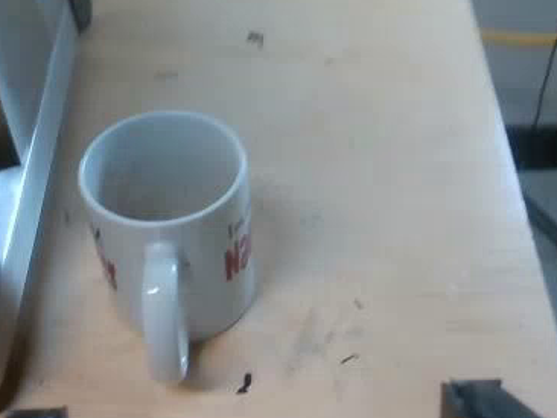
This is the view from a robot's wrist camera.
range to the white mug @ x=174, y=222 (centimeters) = 42.4
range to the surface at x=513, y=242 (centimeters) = 53.5
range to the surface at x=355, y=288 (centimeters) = 51.4
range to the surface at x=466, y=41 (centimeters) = 67.0
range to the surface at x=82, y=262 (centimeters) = 53.1
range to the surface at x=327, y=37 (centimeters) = 67.8
